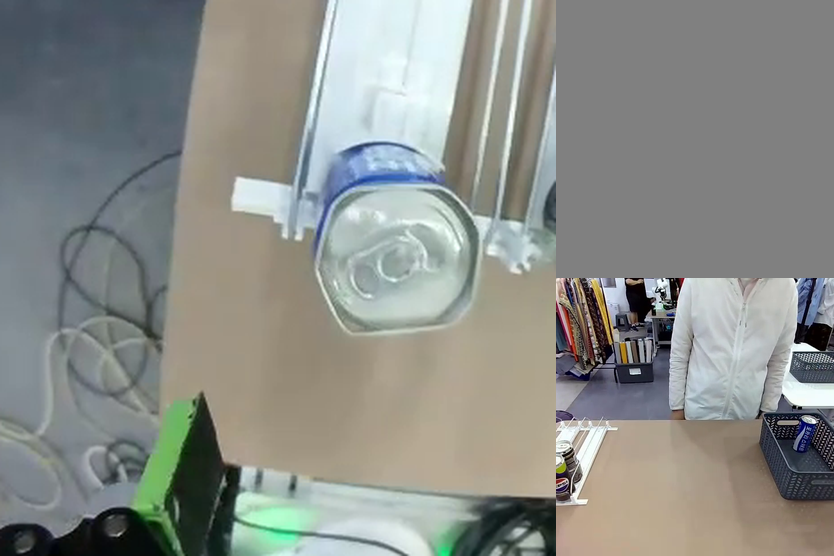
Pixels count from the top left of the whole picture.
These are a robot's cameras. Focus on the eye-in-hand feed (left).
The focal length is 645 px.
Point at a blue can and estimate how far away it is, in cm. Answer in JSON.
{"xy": [395, 246], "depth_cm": 18.6}
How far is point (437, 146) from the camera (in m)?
0.32
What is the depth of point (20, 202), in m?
1.23
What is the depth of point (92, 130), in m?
1.21
